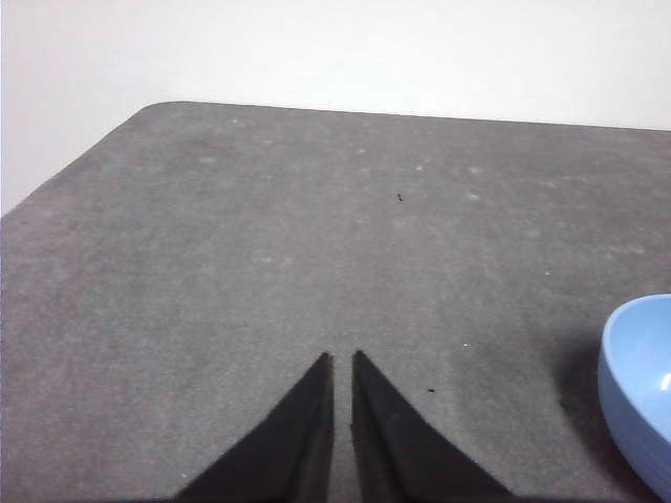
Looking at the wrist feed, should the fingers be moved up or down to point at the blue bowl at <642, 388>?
down

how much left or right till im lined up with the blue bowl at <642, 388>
164 mm right

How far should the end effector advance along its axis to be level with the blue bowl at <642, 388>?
about 116 mm

